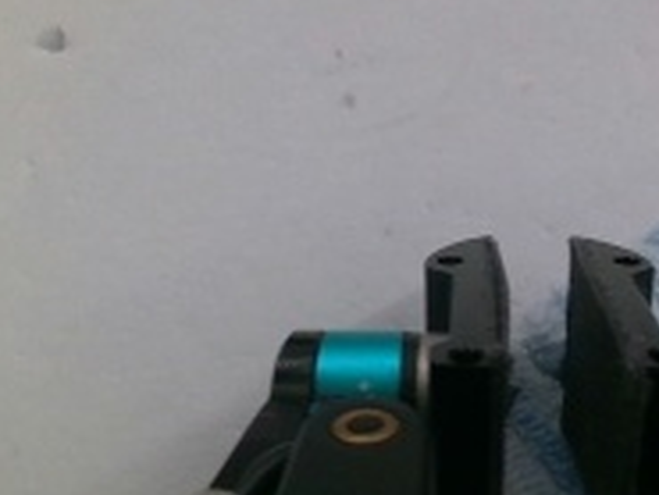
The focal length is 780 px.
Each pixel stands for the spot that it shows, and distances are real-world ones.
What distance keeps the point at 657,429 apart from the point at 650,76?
9.5 centimetres

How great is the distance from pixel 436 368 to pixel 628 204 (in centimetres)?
7.0

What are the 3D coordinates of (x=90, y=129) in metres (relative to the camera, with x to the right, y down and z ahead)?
(-0.042, -0.021, 0.148)

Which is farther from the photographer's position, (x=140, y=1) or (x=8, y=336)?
(x=140, y=1)

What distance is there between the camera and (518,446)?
0.09 m

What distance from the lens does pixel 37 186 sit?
0.464 feet

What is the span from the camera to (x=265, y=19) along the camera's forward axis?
0.16 metres

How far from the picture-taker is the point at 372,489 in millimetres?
60

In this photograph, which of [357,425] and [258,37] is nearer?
[357,425]

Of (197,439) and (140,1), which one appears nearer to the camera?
(197,439)

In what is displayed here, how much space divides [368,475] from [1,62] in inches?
5.03

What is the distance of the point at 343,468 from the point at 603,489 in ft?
0.11

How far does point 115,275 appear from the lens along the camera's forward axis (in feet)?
0.43

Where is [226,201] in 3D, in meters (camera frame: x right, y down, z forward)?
(-0.017, -0.008, 0.136)

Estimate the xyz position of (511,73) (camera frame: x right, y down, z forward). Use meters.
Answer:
(0.035, -0.034, 0.147)

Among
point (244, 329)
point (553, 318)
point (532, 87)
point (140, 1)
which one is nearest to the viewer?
point (553, 318)

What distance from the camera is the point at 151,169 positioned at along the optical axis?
5.56 inches

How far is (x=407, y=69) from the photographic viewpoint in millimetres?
150

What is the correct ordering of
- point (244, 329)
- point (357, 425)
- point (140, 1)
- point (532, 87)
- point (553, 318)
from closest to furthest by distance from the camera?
point (357, 425) → point (553, 318) → point (244, 329) → point (532, 87) → point (140, 1)

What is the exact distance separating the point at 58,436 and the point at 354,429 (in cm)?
6.2

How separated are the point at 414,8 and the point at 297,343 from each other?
0.10 meters

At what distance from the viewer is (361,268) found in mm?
126

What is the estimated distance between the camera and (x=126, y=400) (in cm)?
11.7
